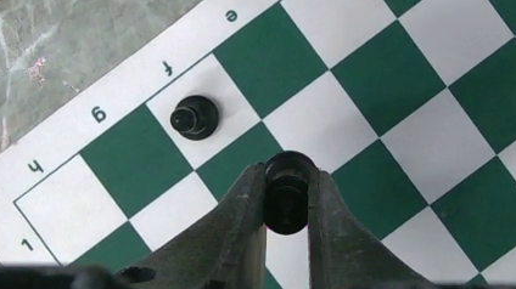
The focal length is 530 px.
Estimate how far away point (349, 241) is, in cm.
9.1
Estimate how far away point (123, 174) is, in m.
0.23
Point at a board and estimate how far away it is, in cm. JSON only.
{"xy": [495, 39], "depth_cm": 22.9}
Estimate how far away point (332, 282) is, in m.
0.07
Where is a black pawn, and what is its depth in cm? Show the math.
Position in the image: (195, 114)
Edge pixels: (184, 135), (208, 99)
Size in the image = √((208 - 184)² + (135 - 99)²) = 43 px
Physical size ≈ 1.8 cm
Distance from the camera = focal length · physical size / size in the image = 530 · 1.8 / 43 = 22.2 cm
